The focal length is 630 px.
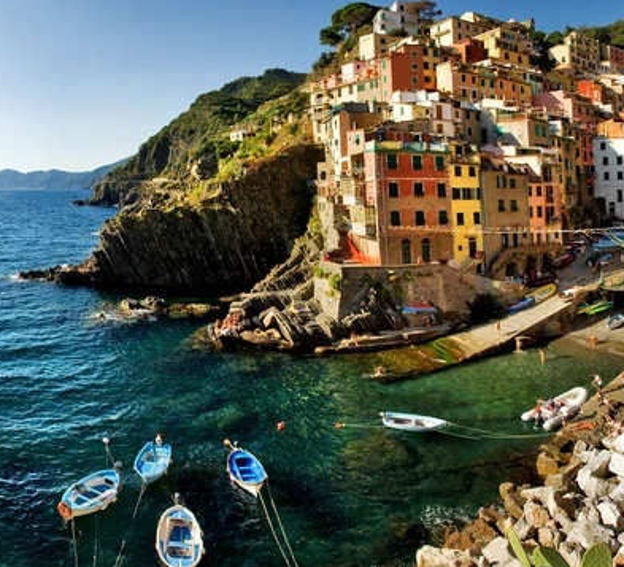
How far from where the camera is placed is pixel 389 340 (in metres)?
44.2

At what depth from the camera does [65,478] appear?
2759 cm

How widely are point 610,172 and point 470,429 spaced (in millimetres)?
57695

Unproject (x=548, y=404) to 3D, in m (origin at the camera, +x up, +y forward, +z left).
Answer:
(-6.03, 31.66, -11.83)

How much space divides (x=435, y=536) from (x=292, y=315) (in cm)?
2671

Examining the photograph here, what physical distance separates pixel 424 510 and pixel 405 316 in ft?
79.9

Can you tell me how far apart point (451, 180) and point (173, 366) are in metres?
25.9

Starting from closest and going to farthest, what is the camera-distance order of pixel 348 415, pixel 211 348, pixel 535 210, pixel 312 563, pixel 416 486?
pixel 312 563 → pixel 416 486 → pixel 348 415 → pixel 211 348 → pixel 535 210

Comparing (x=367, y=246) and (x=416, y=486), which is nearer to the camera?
(x=416, y=486)

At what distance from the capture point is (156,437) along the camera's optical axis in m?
29.3

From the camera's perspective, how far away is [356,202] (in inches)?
2087

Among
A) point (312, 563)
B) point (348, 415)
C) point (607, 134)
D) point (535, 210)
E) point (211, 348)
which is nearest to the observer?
point (312, 563)

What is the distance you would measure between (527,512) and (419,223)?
106 feet

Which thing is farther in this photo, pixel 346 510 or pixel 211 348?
pixel 211 348

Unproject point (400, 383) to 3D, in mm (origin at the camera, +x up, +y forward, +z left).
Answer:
(-5919, 37524, -5276)

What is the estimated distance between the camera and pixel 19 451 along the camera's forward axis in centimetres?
3042

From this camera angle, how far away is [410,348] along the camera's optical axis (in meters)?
43.3

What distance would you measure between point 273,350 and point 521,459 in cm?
2174

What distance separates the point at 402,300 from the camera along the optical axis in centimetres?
4735

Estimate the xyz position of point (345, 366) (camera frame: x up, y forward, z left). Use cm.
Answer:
(-537, 4124, -218)

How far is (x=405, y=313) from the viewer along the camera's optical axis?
46.8 metres

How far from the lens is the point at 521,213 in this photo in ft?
176

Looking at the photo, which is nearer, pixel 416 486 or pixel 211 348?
pixel 416 486
